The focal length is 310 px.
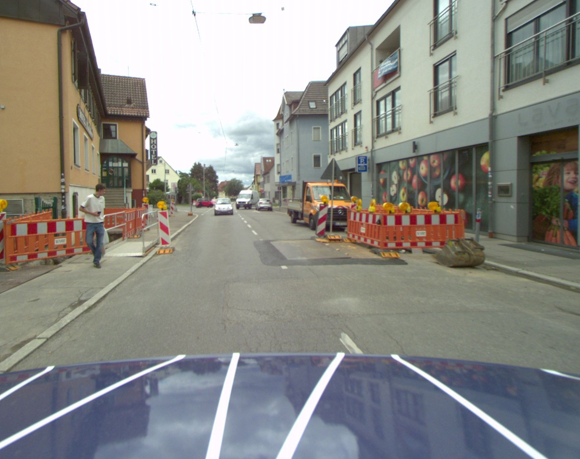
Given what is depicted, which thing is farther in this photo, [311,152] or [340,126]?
[311,152]

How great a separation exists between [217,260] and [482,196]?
363 inches

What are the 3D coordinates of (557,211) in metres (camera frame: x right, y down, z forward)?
(7.01, -0.56, 9.73)

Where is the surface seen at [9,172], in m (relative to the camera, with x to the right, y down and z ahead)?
(-8.06, -1.60, 7.53)

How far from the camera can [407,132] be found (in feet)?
51.0

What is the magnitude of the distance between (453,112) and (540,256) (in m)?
5.99

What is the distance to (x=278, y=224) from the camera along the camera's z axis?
18.2 meters

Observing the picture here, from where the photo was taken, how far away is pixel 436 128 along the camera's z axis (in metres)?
13.4

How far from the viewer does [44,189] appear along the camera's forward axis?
8.04 metres

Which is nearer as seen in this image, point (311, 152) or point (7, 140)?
point (7, 140)

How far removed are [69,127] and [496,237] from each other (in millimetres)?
13968

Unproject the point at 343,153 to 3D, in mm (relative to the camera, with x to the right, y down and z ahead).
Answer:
(3781, -5795, 23926)

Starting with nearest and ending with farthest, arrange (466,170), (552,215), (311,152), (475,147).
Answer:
(552,215), (475,147), (466,170), (311,152)

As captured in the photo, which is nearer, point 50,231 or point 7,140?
point 50,231

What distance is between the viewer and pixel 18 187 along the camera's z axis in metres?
7.71

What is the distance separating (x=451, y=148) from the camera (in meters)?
12.7

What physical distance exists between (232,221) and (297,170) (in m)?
16.3

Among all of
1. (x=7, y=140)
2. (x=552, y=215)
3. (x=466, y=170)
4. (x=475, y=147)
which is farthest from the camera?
(x=466, y=170)

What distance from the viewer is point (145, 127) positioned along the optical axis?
68.9 feet

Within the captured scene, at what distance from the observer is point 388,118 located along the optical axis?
16980 millimetres

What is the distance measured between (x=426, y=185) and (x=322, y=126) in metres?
22.6

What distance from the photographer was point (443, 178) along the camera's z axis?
44.2ft

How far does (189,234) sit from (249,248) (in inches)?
207
